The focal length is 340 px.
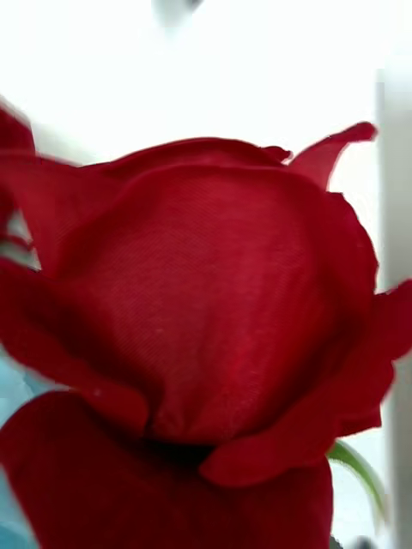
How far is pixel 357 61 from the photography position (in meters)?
0.179

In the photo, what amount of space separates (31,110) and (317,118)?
152 millimetres

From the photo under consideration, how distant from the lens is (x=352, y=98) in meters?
0.180

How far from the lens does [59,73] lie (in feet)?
0.578

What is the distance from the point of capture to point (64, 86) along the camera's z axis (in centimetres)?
17.6

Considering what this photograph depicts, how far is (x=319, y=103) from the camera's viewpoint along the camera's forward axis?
17.9 cm

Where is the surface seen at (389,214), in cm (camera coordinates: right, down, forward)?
(10.1, -3.3, 18.0)

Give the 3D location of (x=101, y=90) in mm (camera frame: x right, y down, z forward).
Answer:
(-53, -98, 177)

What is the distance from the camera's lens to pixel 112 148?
0.177 metres

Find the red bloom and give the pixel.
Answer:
[207, 300]

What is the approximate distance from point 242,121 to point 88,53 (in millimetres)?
89

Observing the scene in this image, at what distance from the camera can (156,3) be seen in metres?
0.177

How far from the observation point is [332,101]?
17.9 centimetres

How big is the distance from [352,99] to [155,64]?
0.107m

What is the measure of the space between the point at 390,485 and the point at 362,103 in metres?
0.208
